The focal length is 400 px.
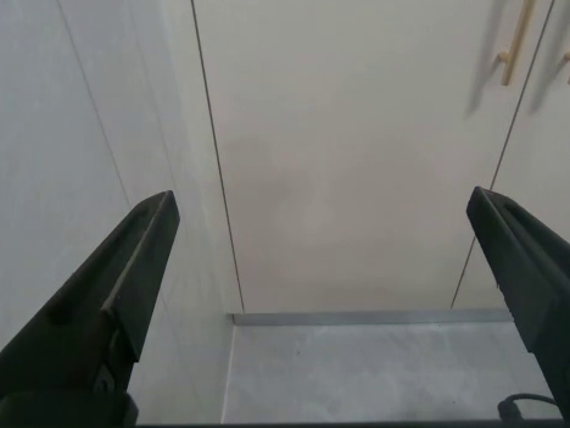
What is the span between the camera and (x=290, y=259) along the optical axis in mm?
645

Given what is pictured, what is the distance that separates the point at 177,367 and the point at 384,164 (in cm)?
36.7

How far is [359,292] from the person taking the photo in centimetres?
70.3

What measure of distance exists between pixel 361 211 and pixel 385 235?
0.067m

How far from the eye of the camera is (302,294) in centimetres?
70.1

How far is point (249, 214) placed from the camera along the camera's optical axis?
1.919 feet

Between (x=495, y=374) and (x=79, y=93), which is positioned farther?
(x=495, y=374)

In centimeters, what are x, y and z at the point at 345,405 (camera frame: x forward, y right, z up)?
(72.3, 11.2, -35.3)

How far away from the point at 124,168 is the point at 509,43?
1.434 feet

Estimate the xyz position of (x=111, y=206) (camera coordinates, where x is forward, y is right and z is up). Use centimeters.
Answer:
(30.5, -13.1, 0.6)

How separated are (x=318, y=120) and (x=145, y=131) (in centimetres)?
21.8

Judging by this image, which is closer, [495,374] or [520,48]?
[520,48]

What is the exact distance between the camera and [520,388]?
2.345ft

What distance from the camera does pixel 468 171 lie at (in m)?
0.551

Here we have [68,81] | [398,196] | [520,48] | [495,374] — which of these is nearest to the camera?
[68,81]

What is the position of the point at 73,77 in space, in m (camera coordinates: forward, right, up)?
(0.254, -0.133, 0.086)

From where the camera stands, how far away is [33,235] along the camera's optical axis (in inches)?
8.55

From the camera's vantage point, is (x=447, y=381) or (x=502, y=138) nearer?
(x=502, y=138)

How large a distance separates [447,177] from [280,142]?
244 millimetres

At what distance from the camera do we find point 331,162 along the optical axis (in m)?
0.536

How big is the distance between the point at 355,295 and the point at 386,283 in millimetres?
61

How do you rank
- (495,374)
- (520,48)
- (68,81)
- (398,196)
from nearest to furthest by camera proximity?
(68,81) < (520,48) < (398,196) < (495,374)

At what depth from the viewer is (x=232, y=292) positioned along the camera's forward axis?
0.689 metres
